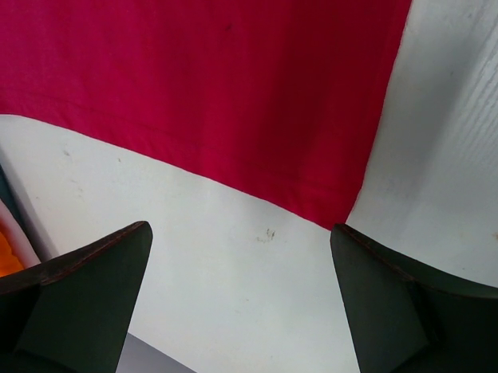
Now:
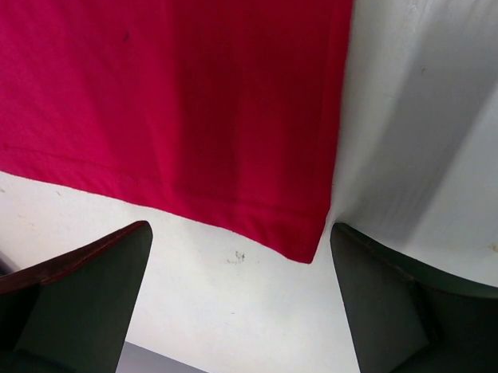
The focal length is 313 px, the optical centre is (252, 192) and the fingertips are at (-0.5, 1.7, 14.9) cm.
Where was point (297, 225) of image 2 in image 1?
[330, 200]
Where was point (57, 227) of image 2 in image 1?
[104, 194]
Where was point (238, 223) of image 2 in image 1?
[278, 196]
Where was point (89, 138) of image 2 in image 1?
[168, 108]
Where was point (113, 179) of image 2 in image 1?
[177, 147]
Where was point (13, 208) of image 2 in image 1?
[71, 172]
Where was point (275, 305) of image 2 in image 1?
[292, 291]
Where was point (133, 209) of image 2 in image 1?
[185, 178]
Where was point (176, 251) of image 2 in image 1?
[210, 226]
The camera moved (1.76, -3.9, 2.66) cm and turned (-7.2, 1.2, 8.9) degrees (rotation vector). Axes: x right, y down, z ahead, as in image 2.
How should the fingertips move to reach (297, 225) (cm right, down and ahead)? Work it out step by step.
In image 1: (330, 200)
Lens distortion: small
With the camera's turn undone = (330, 200) rotated by (7.2, -1.2, -8.9) degrees = (321, 149)
Disparity in y = 149 - 225 = -76 px
Pixels from centre = 149 - 192 = -43 px
Depth = (focal length * move down - pixels from centre * move ahead) / disparity = (313 * (-3.9) - (-43) * 2.66) / (-76) = (-1220.7 - (-114.38)) / (-76) = -1106.32 / (-76) = 14.6 cm
Right of the camera = (x - centre x) * depth / focal length = (297 - 252) * 14.6 / 313 = 2.1 cm
Down from the camera = (y - centre y) * depth / focal length = (225 - 192) * 14.6 / 313 = 1.5 cm
Offset = (right, down, depth) - fingertips = (2.1, 1.5, 14.6) - (-0.5, 1.7, 14.9) = (2.6, -0.2, -0.3) cm
Between the fingers? maybe
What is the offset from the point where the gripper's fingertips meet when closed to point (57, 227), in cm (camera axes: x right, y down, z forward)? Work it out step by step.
In image 1: (104, 194)
Lens distortion: small
With the camera's turn undone = (104, 194) rotated by (7.2, -1.2, -8.9) degrees = (95, 178)
Disparity in y = 178 - 227 = -49 px
Pixels from centre = 178 - 192 = -14 px
Depth = (focal length * move down - pixels from centre * move ahead) / disparity = (313 * (-3.9) - (-14) * 2.66) / (-49) = (-1220.7 - (-37.24)) / (-49) = -1183.46 / (-49) = 24.2 cm
Right of the camera ≈ -15.3 cm
Down from the camera ≈ 2.7 cm
Offset = (right, down, depth) - fingertips = (-15.3, 2.7, 24.2) - (-0.5, 1.7, 14.9) = (-14.8, 1.0, 9.3) cm
Between the fingers? no
